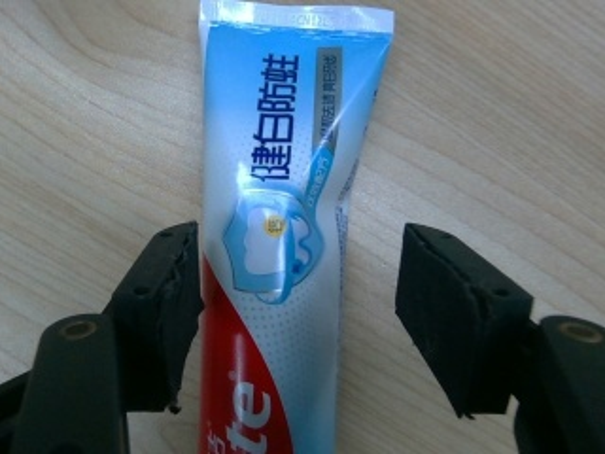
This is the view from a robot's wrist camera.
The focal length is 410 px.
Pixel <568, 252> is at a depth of 0.146 m.
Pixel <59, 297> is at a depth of 0.123 m.
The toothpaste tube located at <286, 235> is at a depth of 0.104 m.
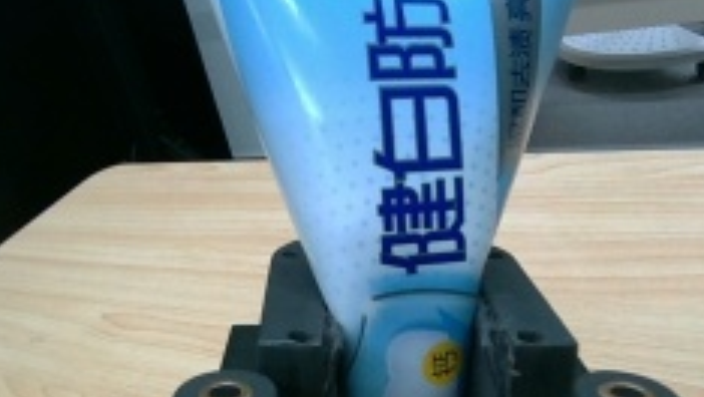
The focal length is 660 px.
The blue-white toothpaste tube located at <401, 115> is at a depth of 0.078 m.
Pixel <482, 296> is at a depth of 0.087 m.
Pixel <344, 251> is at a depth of 0.081 m.
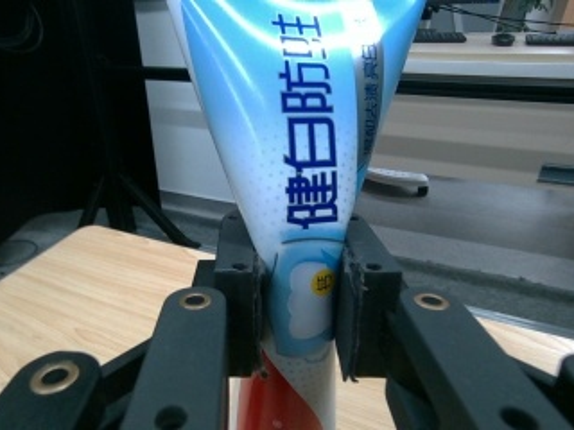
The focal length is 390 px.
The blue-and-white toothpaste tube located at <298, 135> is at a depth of 0.077 m.
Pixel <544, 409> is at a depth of 0.049 m.
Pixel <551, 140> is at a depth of 1.267 m.
